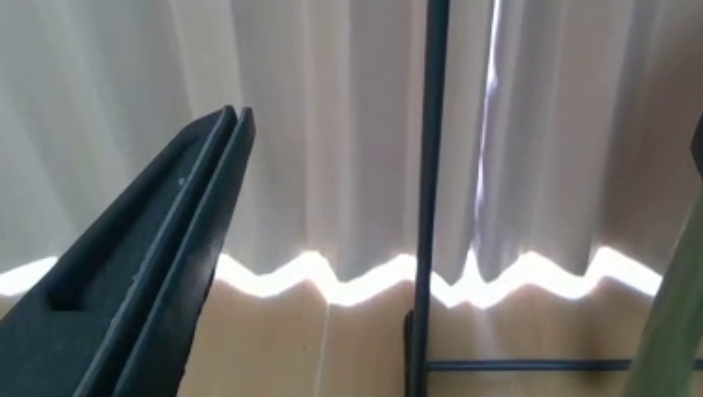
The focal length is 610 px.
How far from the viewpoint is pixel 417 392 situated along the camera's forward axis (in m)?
0.981

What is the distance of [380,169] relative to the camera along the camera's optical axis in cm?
106.3

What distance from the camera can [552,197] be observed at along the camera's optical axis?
1.076 meters

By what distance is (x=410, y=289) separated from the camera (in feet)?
3.943

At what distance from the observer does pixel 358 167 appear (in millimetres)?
1067

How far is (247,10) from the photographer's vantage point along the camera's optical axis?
2.956 feet

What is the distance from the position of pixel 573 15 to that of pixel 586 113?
0.178 metres

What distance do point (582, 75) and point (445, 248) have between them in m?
0.424

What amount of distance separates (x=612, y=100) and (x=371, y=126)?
397 millimetres

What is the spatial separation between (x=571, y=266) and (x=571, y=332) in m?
0.141

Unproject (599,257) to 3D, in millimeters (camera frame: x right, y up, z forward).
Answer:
(490, -116, 1165)

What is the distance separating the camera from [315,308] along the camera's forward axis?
3.898 feet

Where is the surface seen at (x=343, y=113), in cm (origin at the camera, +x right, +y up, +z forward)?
(-1.2, 14.2, 100.1)

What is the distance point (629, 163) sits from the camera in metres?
1.013

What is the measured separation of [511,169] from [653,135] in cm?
24.7

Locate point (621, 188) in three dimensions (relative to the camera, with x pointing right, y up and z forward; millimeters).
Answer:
(488, 18, 1052)

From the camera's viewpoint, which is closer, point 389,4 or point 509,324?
point 389,4

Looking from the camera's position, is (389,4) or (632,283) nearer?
(389,4)

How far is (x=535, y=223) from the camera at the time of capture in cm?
112.0

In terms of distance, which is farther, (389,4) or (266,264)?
(266,264)

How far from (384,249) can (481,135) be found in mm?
318
